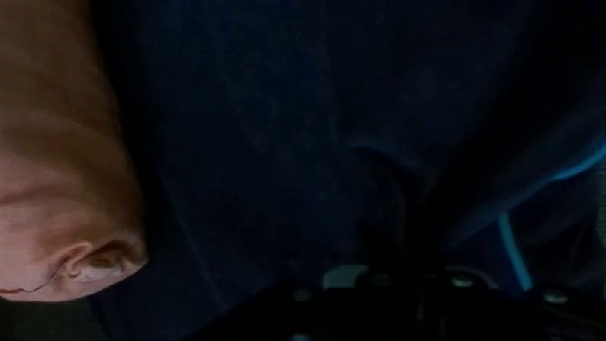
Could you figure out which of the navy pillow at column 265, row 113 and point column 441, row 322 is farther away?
My answer is the navy pillow at column 265, row 113.
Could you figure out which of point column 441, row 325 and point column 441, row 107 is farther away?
My answer is point column 441, row 107.
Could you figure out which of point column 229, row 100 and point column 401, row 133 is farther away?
My answer is point column 229, row 100.
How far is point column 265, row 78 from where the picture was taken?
Close to 20.9cm.
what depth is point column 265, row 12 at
The depth is 20.6cm.
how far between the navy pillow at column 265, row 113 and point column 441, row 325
About 11.4cm, straight-line.
